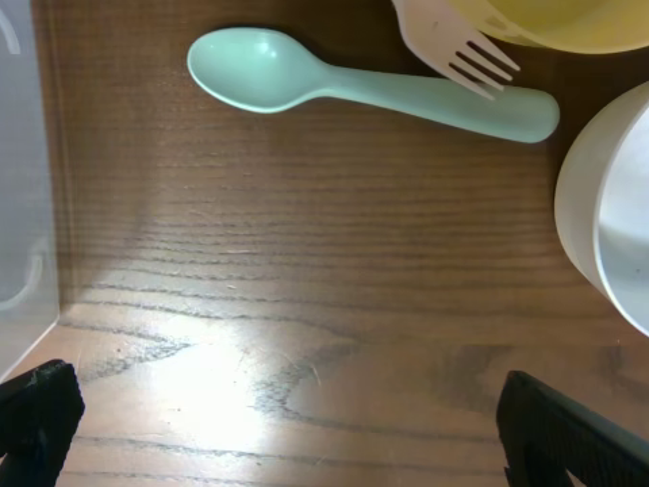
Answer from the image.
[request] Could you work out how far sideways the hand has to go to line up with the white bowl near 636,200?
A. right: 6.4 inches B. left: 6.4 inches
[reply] A. right: 6.4 inches
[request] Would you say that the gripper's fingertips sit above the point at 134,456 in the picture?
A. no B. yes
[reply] B. yes
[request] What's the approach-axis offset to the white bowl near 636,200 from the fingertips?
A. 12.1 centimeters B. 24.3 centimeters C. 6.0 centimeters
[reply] A. 12.1 centimeters
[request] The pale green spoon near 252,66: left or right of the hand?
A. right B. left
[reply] B. left
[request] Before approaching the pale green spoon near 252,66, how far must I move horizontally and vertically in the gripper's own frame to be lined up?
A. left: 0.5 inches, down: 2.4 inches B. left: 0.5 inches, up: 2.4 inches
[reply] B. left: 0.5 inches, up: 2.4 inches
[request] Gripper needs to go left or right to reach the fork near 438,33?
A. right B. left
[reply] A. right
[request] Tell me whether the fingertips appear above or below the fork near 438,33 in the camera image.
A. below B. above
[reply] A. below
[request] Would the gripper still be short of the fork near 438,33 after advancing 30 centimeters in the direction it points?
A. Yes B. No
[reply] B. No
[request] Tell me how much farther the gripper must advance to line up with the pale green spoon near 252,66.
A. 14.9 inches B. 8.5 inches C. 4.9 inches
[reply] C. 4.9 inches
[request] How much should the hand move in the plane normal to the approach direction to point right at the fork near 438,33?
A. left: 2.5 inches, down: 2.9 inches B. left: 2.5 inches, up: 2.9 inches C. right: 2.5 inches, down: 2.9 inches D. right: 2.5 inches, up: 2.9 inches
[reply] D. right: 2.5 inches, up: 2.9 inches
